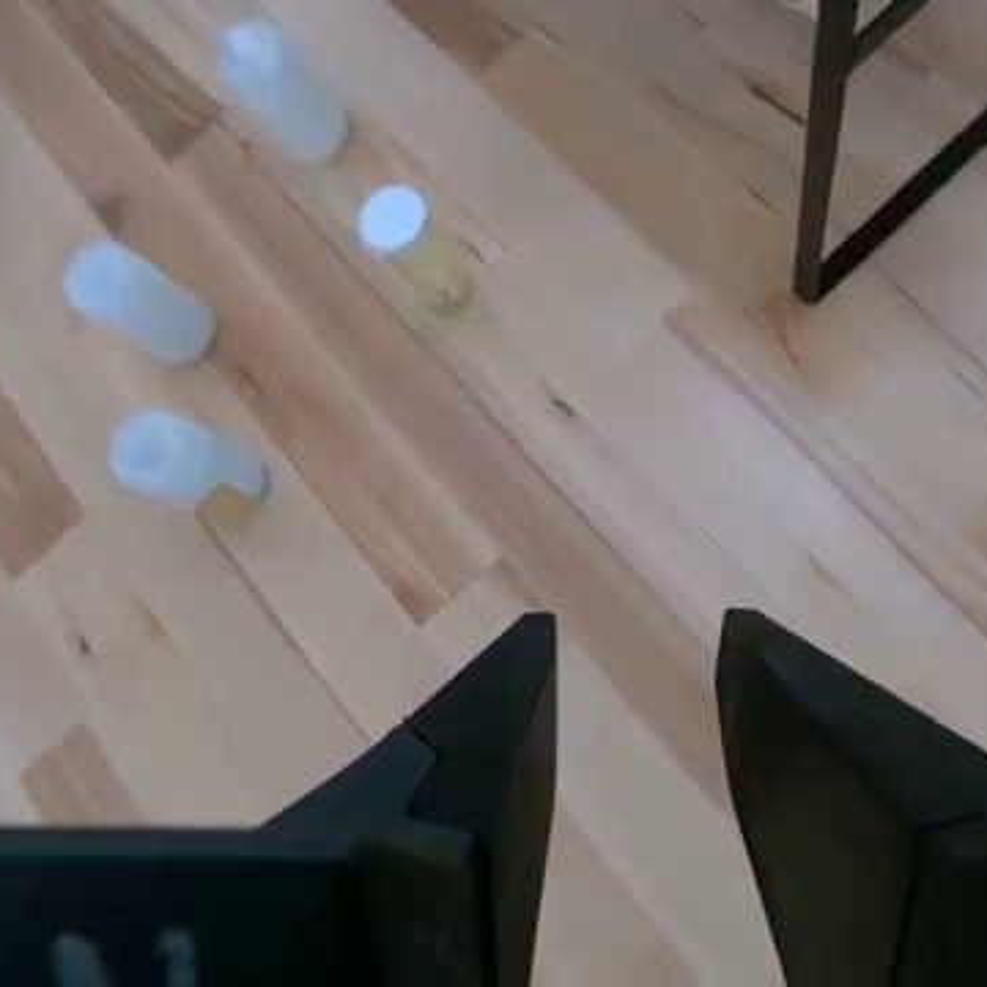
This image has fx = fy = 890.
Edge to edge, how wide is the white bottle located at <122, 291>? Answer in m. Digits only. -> 0.032
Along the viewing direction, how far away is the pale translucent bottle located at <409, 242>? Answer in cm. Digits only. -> 32.6
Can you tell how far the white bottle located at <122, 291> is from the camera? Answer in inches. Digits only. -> 13.9
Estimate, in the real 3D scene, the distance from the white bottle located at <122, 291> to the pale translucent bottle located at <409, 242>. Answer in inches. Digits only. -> 4.8
